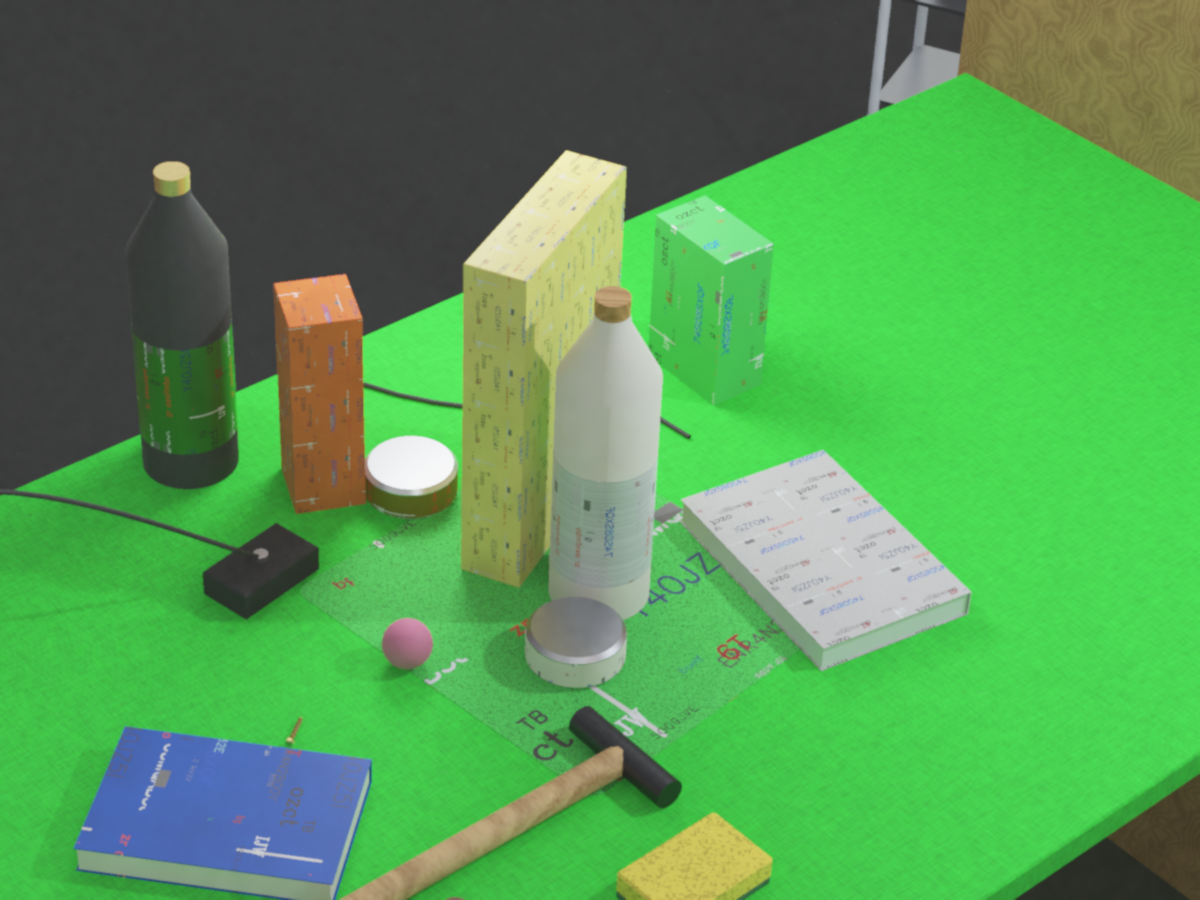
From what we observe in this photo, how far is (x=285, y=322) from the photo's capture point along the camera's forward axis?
236.2 cm

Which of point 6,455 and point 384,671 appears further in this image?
point 6,455

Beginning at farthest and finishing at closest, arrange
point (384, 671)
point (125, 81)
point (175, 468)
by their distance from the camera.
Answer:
point (125, 81) → point (175, 468) → point (384, 671)

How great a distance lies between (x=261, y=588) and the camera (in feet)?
7.725

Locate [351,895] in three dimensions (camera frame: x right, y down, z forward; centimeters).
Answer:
(-18.8, 33.6, 207.9)

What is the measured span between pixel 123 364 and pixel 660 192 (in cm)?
98.8

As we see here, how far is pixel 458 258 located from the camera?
4463 millimetres

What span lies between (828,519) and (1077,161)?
738mm

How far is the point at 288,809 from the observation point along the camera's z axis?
7.047 feet

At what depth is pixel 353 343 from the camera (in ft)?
7.801

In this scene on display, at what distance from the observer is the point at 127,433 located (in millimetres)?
4065

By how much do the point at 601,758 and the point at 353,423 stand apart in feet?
1.360

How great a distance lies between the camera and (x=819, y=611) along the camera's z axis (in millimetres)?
2356

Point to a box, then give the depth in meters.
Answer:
[524, 351], 2.249 meters

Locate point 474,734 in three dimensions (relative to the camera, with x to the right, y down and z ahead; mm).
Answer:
(-103, 233, 2258)

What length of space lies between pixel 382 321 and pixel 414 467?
6.100 feet

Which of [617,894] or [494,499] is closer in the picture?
[617,894]

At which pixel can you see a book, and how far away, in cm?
[824,559], 241.1 cm

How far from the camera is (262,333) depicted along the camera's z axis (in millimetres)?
4278
